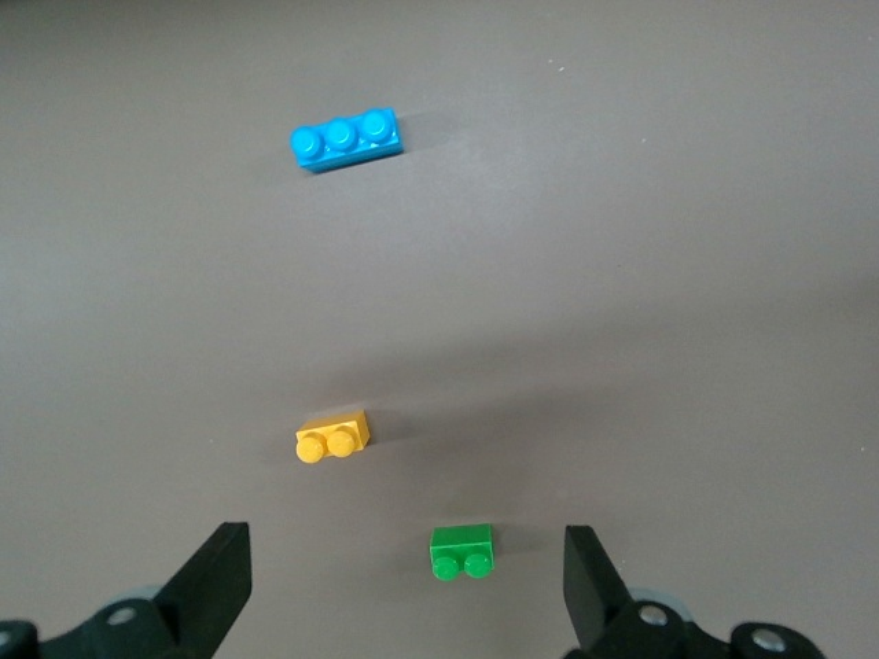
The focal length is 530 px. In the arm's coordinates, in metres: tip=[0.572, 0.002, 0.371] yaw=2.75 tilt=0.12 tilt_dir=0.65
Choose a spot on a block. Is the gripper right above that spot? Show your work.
Block: pixel (346, 140)
Going straight down, the gripper lands at: (456, 325)
Error right in the picture ≈ -0.092 m
Error up in the picture ≈ 0.173 m
Picture right, in the arm's axes = (cos(yaw), sin(yaw)) = (cos(2.75), sin(2.75)) = (-0.924, 0.382)
Picture up, in the arm's axes = (-sin(yaw), cos(yaw)) = (-0.382, -0.924)
Move = error right × picture right + error up × picture up = -0.092 × (-0.924, 0.382) + 0.173 × (-0.382, -0.924) = (0.019, -0.195) m
Goal = tip + move = (0.572, 0.002) + (0.019, -0.195) = (0.591, -0.193) m
Distance to move = √(0.019² + (-0.195)²) = 0.196 m
Lined up (within 0.02 m)? 0.196 ≥ 0.02, so no
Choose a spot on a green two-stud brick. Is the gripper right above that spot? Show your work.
Green two-stud brick: pixel (459, 548)
Going straight down, the gripper lands at: (456, 325)
Error right in the picture ≈ 0.002 m
Error up in the picture ≈ -0.221 m
Picture right, in the arm's axes = (cos(yaw), sin(yaw)) = (cos(2.75), sin(2.75)) = (-0.924, 0.382)
Picture up, in the arm's axes = (-sin(yaw), cos(yaw)) = (-0.382, -0.924)
Move = error right × picture right + error up × picture up = 0.002 × (-0.924, 0.382) + (-0.221) × (-0.382, -0.924) = (0.083, 0.205) m
Goal = tip + move = (0.572, 0.002) + (0.083, 0.205) = (0.655, 0.207) m
Distance to move = √(0.083² + 0.205²) = 0.221 m
Lined up (within 0.02 m)? 0.221 ≥ 0.02, so no
